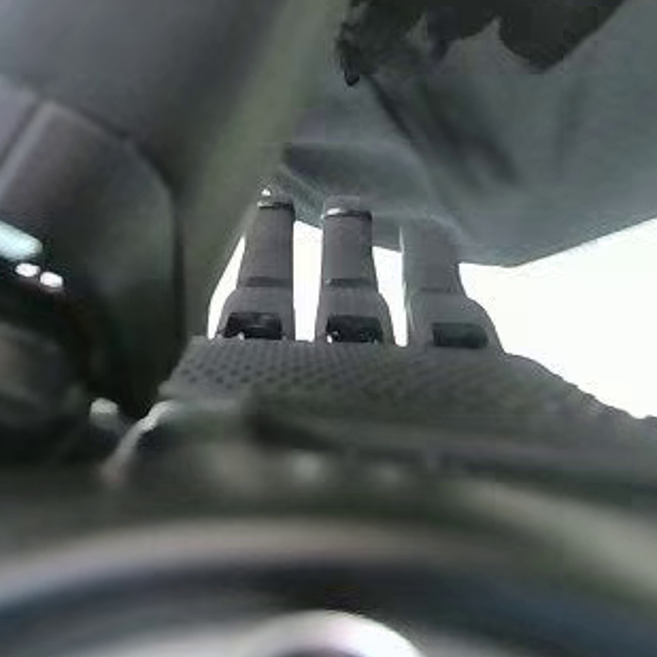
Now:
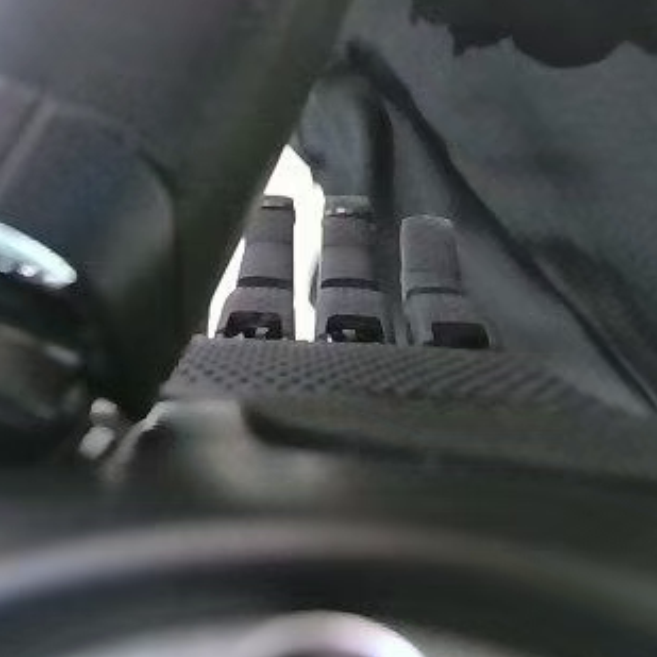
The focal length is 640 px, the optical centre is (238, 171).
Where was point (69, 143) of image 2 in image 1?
on the gripper
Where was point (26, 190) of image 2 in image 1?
on the gripper
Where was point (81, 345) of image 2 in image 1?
on the gripper
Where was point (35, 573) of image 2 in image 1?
on the gripper
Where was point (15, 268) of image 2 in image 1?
on the gripper
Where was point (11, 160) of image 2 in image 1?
on the gripper
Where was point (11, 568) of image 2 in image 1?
on the gripper
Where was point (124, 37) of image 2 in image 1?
on the gripper
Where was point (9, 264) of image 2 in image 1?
on the gripper
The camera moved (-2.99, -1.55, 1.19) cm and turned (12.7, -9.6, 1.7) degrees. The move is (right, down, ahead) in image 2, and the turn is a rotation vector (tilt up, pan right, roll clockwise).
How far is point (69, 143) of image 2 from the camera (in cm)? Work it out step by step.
Match in image 1: it moves with the camera, so can't triangulate
Depth ≈ 4.9 cm
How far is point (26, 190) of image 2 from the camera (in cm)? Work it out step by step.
Match in image 1: it moves with the camera, so can't triangulate
Depth ≈ 4.7 cm
